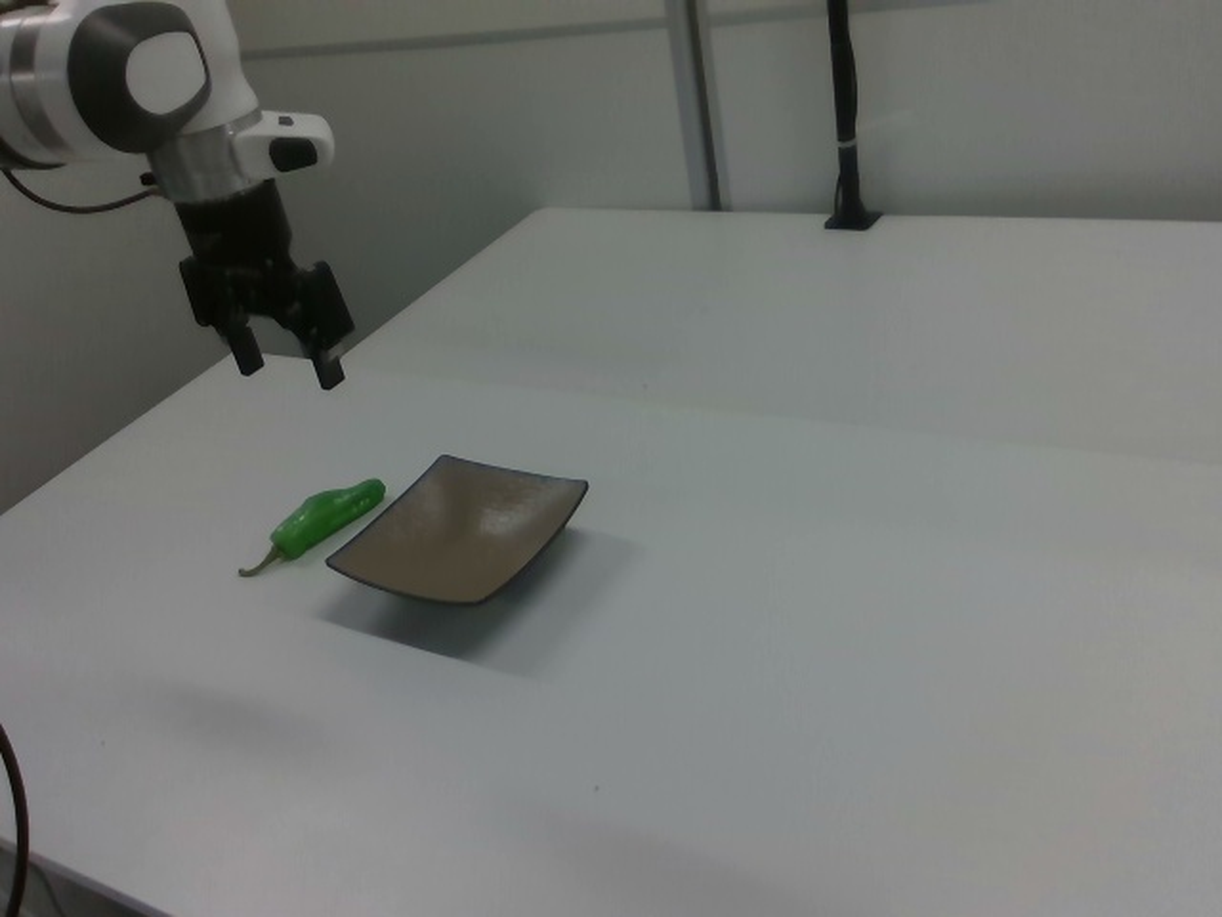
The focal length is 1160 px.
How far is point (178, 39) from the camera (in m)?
0.74
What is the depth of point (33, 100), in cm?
70.4
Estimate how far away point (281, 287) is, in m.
0.88
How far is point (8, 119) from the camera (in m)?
0.72
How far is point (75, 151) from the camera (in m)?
0.73
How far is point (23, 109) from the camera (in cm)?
71.0
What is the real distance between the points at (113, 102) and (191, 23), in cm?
10.1
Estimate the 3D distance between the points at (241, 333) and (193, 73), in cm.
25.7
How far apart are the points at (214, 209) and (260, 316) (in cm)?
9.7
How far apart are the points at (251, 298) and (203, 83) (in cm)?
18.1
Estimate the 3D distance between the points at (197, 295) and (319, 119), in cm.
18.1
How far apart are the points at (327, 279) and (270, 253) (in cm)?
4.6
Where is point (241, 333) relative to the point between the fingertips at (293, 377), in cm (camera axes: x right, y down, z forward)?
-4.3, -3.7, 0.2
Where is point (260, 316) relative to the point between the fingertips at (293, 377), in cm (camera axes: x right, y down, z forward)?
-1.4, -4.5, -4.2
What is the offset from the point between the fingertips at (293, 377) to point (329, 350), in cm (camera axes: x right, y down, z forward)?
4.2, -1.8, -4.7
